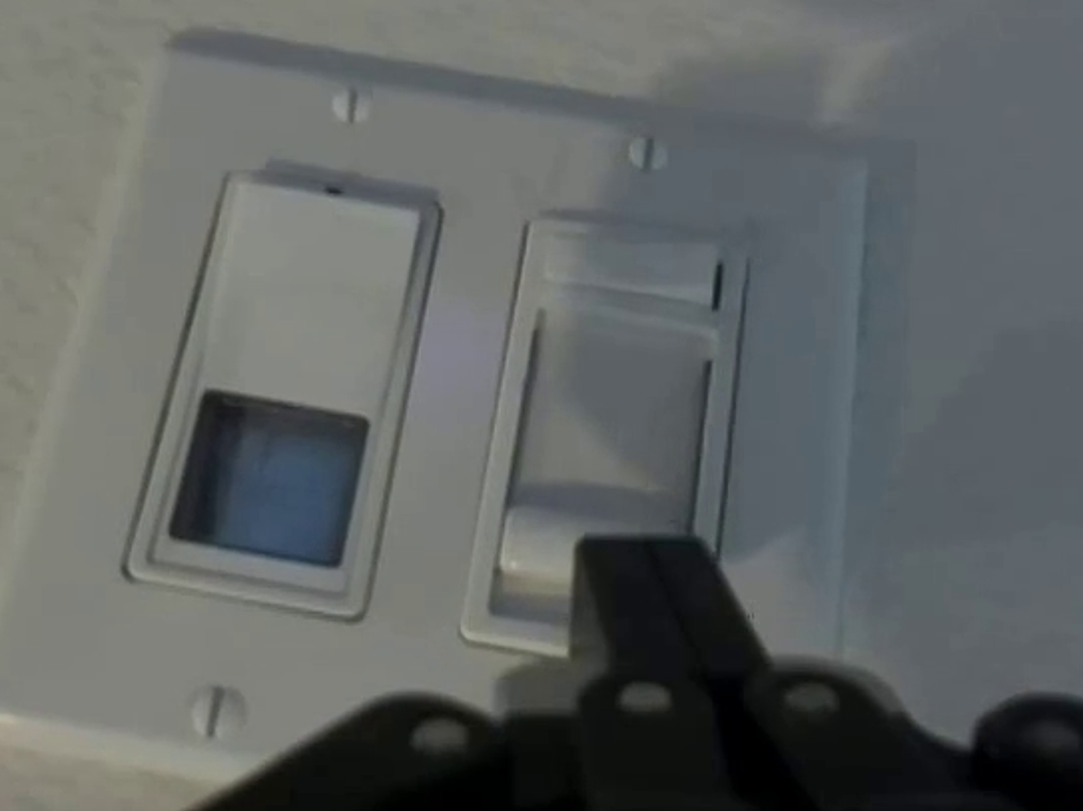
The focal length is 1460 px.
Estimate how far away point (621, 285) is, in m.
0.213
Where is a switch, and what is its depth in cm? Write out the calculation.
Position in the image: (613, 409)
Edge pixels: (495, 426), (722, 459)
Span in the image = sqrt((722 - 495)^2 + (459 - 426)^2) = 229 px
Real span ≈ 3.2 cm
Distance from the camera = focal length * real span / span in the image = 1460 * 3.2 / 229 = 20.4 cm
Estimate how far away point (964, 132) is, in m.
0.234
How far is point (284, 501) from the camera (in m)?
0.200
